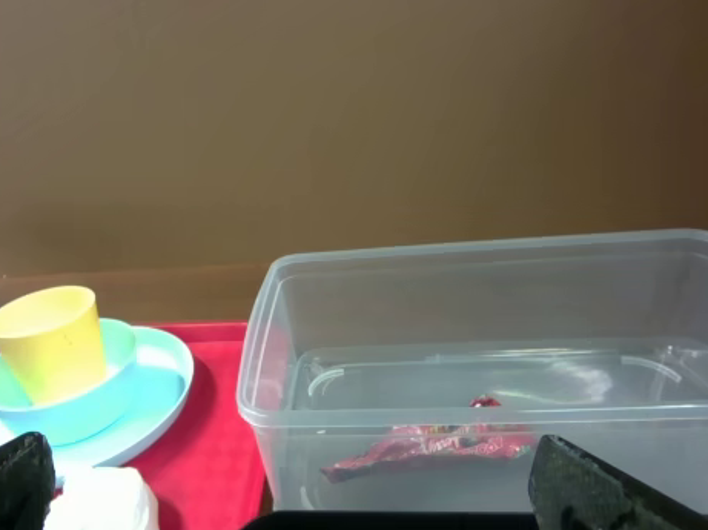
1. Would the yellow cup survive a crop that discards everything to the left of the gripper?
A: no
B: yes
A
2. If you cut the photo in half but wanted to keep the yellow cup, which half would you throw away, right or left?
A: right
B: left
A
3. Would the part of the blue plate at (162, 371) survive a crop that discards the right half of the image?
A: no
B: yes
B
